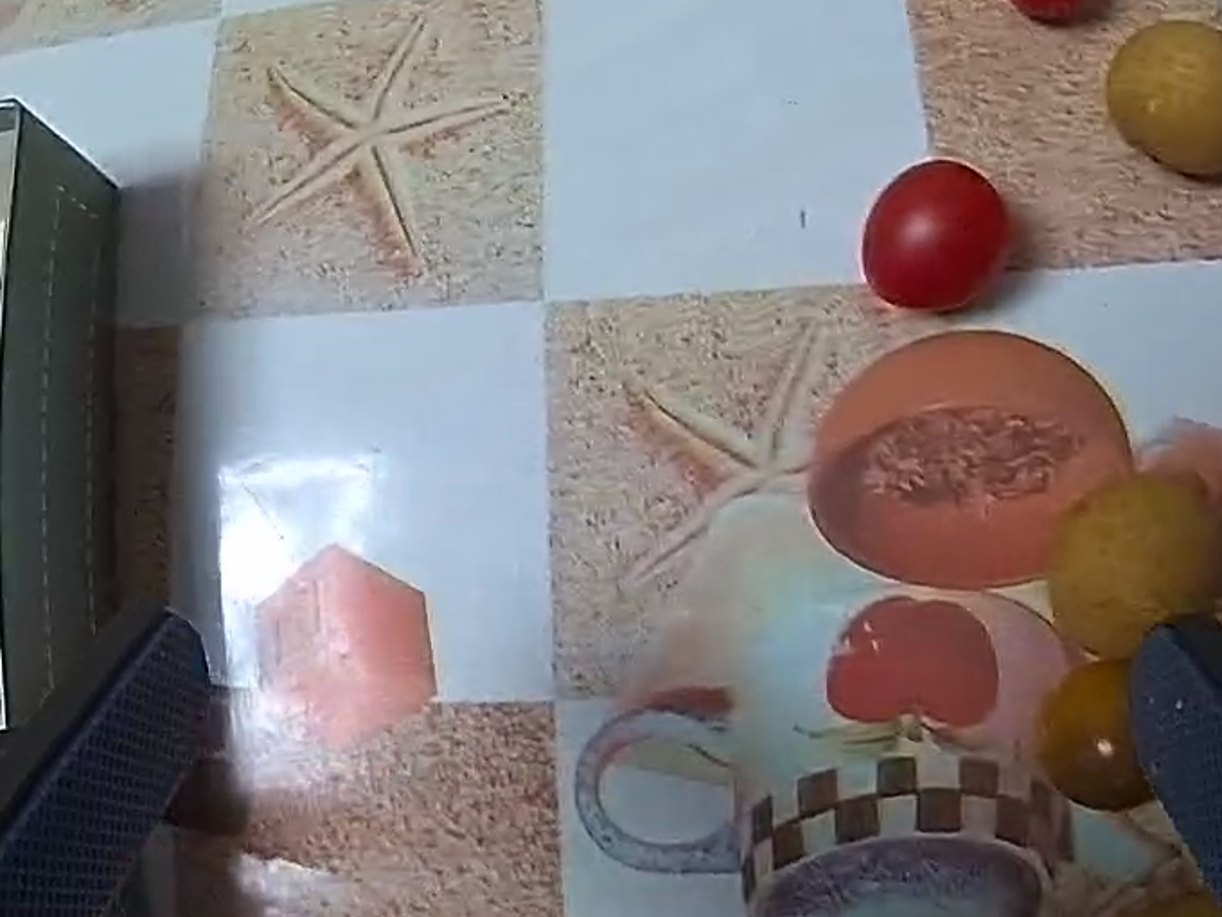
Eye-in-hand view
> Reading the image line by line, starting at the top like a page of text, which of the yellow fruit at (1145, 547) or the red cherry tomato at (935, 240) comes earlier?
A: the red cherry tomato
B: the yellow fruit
A
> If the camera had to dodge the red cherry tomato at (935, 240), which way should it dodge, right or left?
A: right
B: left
B
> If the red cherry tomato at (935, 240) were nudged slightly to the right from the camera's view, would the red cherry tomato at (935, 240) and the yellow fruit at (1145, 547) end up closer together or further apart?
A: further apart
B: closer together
B
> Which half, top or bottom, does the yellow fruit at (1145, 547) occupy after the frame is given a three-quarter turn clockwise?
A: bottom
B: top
B
